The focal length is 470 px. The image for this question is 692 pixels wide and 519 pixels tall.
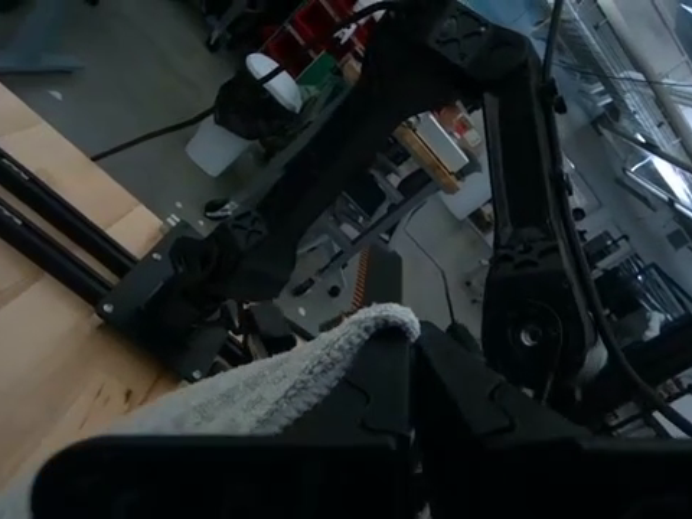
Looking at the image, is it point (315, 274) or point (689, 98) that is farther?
point (689, 98)

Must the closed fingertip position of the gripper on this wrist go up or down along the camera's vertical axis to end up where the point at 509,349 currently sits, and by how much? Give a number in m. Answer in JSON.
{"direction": "down", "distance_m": 0.031}

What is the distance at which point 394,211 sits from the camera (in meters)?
2.482

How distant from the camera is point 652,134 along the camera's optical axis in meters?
4.475

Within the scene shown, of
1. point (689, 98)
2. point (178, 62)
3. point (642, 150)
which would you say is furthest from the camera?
point (642, 150)

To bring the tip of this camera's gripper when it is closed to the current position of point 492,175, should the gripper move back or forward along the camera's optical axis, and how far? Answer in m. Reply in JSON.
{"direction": "forward", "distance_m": 0.197}

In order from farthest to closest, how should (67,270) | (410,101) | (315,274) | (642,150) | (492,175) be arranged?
(642,150)
(315,274)
(67,270)
(410,101)
(492,175)

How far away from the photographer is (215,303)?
1.552 feet

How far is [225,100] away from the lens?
2474 millimetres

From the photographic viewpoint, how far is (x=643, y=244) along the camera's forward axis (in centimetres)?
462.7

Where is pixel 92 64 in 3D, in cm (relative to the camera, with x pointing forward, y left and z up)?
(249.2, 132.1, 102.1)

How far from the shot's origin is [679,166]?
440.4 cm

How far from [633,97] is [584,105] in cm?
44.7

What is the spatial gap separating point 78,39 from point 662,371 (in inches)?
118.20

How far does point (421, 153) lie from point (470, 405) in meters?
2.235

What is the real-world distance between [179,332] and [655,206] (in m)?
5.295

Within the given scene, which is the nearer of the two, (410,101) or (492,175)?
(492,175)

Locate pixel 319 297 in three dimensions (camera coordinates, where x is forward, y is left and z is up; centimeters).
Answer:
(281.5, 15.7, -23.0)

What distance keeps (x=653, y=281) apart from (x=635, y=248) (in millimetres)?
385

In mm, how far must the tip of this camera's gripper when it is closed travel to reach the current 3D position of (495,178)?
224

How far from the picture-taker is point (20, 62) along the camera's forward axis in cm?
197.4

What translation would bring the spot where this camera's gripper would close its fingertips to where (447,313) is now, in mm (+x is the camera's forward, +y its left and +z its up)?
(4306, -957, -497)

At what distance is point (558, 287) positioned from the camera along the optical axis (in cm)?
25.2

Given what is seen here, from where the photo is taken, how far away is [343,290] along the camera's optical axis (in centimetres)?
311.4

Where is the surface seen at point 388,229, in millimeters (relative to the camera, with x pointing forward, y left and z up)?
(2580, -237, 162)

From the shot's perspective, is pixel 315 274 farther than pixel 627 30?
No

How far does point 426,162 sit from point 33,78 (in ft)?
5.769
